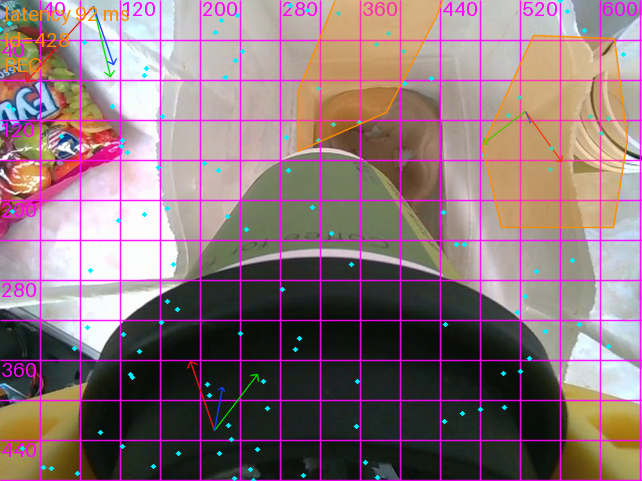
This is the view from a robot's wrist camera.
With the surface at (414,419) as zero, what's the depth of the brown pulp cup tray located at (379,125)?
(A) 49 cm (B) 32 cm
B
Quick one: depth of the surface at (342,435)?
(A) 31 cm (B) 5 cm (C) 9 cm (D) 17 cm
B
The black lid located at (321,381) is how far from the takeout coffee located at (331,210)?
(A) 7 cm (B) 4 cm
B
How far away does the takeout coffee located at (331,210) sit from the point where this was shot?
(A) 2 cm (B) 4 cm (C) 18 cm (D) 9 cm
D
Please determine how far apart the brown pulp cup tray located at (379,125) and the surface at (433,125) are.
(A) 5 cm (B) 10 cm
A
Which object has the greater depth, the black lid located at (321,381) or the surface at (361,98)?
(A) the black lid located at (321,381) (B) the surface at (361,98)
B
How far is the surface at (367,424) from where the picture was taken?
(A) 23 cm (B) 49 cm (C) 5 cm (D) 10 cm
C
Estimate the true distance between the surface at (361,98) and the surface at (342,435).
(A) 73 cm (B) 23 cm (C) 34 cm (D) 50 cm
C
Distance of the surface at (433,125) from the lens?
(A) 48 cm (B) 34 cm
B
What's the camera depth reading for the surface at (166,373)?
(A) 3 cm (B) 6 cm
B
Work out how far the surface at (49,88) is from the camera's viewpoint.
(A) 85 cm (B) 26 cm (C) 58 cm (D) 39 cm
D
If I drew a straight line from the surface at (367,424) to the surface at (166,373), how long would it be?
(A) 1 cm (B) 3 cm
B
